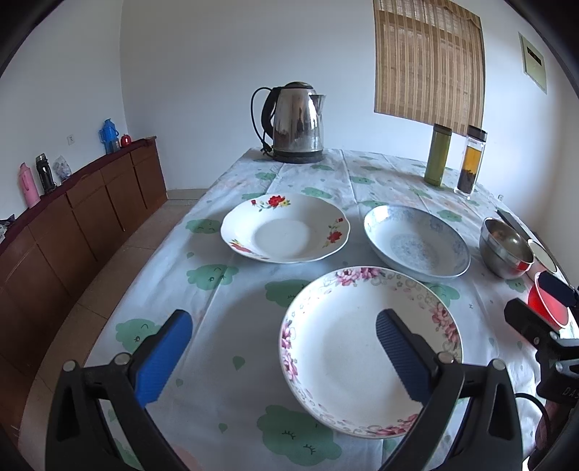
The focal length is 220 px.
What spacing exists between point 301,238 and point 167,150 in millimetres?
2285

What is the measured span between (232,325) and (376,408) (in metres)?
0.16

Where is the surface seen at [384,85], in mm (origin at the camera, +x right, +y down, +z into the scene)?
(845, -1354, 1341)

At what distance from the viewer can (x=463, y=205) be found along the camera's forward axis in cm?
42.7

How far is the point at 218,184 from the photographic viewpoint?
49.2 cm

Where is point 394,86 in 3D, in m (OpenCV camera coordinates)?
(0.943, -1.359, 1.319)

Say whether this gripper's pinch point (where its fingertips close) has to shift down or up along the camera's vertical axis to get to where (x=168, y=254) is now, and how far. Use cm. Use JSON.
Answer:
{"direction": "up", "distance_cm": 2.5}

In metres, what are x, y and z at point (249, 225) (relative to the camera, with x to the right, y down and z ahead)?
(-0.050, -0.033, 0.333)

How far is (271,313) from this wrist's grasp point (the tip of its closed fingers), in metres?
0.10

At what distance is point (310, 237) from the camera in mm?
316

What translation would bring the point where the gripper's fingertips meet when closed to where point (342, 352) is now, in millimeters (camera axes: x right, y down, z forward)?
(54, 60, 49)

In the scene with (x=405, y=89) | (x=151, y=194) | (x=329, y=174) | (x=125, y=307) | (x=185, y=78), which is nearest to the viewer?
(x=125, y=307)

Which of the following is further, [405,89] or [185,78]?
[185,78]

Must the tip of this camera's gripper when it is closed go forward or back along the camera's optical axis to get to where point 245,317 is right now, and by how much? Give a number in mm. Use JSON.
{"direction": "forward", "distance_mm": 87}

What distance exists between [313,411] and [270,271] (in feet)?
0.57

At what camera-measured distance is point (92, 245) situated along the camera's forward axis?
1282 millimetres

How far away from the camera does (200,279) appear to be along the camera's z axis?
259 millimetres

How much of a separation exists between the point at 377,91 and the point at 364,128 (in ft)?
1.22

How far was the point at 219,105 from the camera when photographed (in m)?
1.61

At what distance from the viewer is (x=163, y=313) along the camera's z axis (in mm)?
216

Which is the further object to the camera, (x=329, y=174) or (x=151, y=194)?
(x=151, y=194)

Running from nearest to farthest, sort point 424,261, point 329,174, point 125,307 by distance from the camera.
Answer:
point 125,307
point 424,261
point 329,174

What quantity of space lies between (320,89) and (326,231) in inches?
66.53

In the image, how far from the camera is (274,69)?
1364 millimetres

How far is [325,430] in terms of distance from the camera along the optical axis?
0.417ft

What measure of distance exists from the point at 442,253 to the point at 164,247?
1.413ft

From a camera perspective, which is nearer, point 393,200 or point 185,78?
point 393,200
